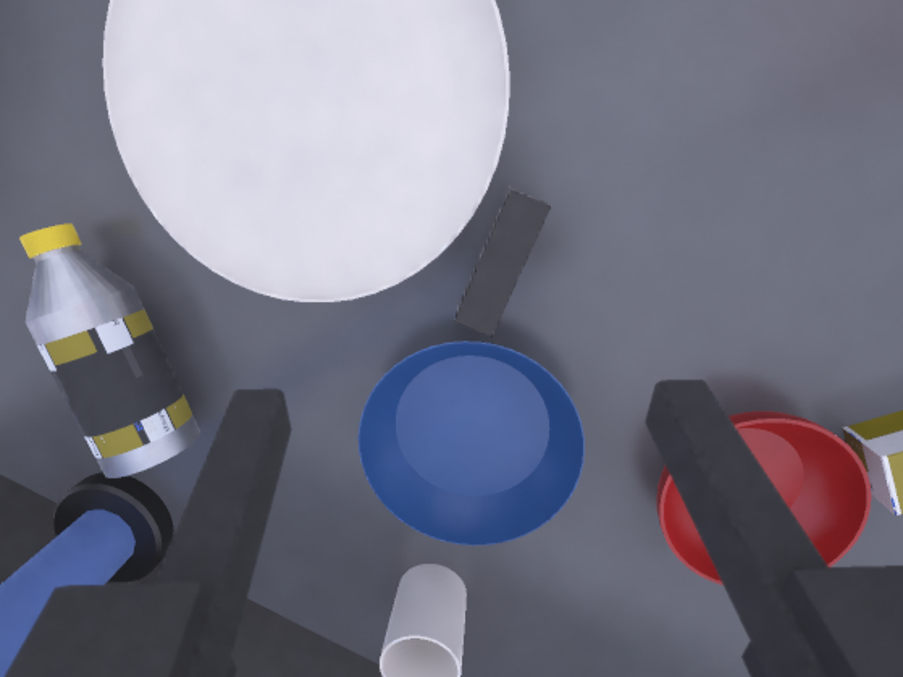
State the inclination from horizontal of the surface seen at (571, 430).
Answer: Approximately 61 deg
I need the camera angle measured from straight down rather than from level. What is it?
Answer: Approximately 17 deg
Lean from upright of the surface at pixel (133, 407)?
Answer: Approximately 49 deg
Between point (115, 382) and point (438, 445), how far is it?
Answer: Approximately 21.2 centimeters
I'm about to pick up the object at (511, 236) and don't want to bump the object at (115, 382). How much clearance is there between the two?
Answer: Approximately 19.7 centimeters
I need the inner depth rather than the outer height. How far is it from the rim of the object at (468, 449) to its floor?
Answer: Approximately 3.1 centimeters
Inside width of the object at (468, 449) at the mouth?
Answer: Approximately 14.3 centimeters
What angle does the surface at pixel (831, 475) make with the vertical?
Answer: Approximately 42 deg
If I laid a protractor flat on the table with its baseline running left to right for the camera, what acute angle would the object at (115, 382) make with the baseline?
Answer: Approximately 73 deg
